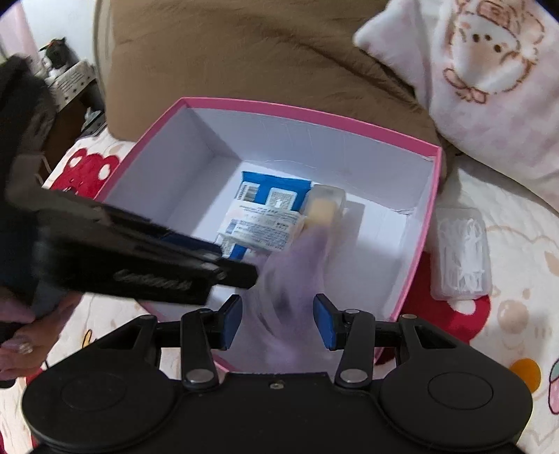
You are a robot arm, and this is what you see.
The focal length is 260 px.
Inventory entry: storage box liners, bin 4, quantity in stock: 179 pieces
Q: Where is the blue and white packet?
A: The blue and white packet is in the open white box with the pink rim.
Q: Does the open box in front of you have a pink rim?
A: Yes, it does.
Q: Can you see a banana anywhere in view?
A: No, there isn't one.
Q: How far does the camera sit from point x=254, y=30? [inches] A rough figure will do. Number only.
A: 8
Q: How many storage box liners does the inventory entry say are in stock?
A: The entry says 179 pieces are in stock.
Q: distance camera the brown pillow near x=262, y=52
[inches] A rough figure will do. Number only.
A: 9
